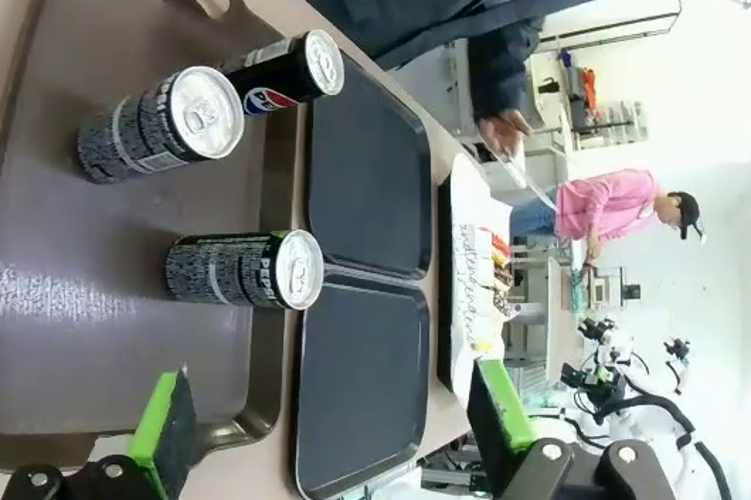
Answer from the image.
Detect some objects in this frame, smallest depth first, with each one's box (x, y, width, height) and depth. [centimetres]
- black soda can: [77, 67, 168, 117], 26.9 cm
- black soda can: [164, 229, 159, 81], 31.1 cm
- black soda can: [220, 30, 124, 86], 36.0 cm
- black tray: [307, 55, 125, 224], 67.1 cm

